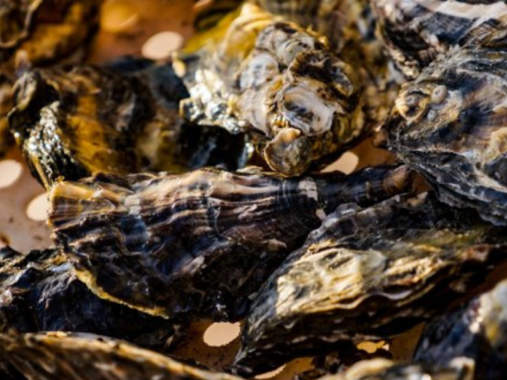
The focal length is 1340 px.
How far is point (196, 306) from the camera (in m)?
0.39
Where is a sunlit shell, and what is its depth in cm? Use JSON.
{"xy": [371, 279], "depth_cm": 35.9}
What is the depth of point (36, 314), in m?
0.40
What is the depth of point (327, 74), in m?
0.41
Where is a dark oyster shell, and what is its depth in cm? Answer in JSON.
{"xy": [196, 230], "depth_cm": 38.8}
